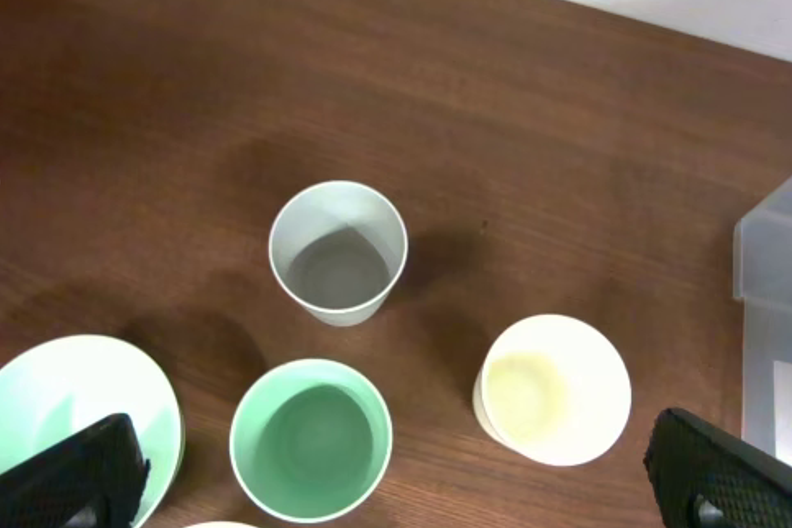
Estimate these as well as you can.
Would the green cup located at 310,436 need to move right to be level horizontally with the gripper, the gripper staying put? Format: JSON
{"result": true}
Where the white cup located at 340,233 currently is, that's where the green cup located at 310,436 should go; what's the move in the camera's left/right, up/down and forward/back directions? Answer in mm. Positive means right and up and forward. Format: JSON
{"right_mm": 16, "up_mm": 128, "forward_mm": 26}
